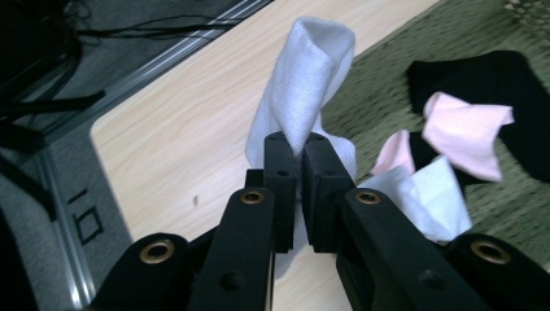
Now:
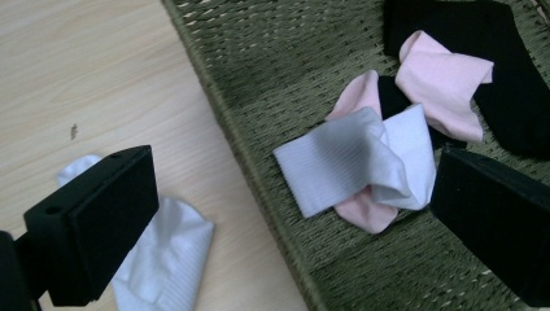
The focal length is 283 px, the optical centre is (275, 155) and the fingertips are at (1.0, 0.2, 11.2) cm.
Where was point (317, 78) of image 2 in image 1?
[360, 140]
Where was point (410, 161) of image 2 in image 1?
[442, 202]
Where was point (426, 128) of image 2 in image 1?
[451, 174]
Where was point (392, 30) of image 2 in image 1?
[416, 92]
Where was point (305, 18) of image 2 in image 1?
[345, 94]
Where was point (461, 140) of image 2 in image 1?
[483, 180]
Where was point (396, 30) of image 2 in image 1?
[419, 92]
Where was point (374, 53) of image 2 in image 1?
[404, 113]
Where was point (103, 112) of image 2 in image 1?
[212, 184]
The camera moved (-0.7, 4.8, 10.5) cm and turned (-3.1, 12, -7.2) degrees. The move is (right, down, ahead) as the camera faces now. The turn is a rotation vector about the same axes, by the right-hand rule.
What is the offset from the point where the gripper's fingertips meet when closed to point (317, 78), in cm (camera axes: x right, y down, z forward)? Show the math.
In image 1: (360, 140)
Lens distortion: small
Without the rotation = (360, 140) rotated by (3.1, -12, 7.2) degrees = (301, 132)
Parallax in y = 132 - 78 = 54 px
Pixels from centre = 132 - 155 = -23 px
Depth = (focal length * move down - pixels from centre * move ahead) / parallax = (283 * 4.8 - (-23) * 10.5) / 54 = (1358.4 - (-241.5)) / 54 = 1599.9 / 54 = 29.6 cm
Right of the camera = (x - centre x) * depth / focal length = (317 - 275) * 29.6 / 283 = 4.4 cm
Down from the camera = (y - centre y) * depth / focal length = (78 - 155) * 29.6 / 283 = -8.1 cm
Offset = (right, down, depth) - fingertips = (4.4, -8.1, 29.6) - (1.0, 0.2, 11.2) = (3.4, -8.3, 18.4) cm
Between the fingers? no
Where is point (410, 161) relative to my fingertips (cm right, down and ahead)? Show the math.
In image 1: (442, 202)
Lens distortion: small
Without the rotation = (442, 202) rotated by (3.1, -12, 7.2) degrees = (364, 198)
Parallax in x = 364 - 410 = -46 px
Pixels from centre = 364 - 275 = 89 px
Depth = (focal length * move right - pixels from centre * move ahead) / parallax = (283 * (-0.7) - 89 * 10.5) / (-46) = (-198.1 - 934.5) / (-46) = -1132.6 / (-46) = 24.6 cm
Right of the camera: about 11.9 cm
Down from the camera: about 0.5 cm
Offset = (right, down, depth) - fingertips = (11.9, 0.5, 24.6) - (1.0, 0.2, 11.2) = (10.9, 0.3, 13.4) cm
Between the fingers? no
